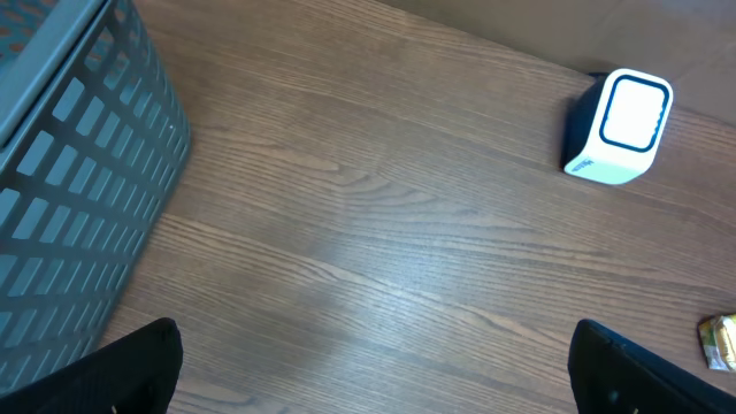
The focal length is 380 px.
Determine whether the basket @ 69,173 is within 50 centimetres of the end-effector fingertips.

yes

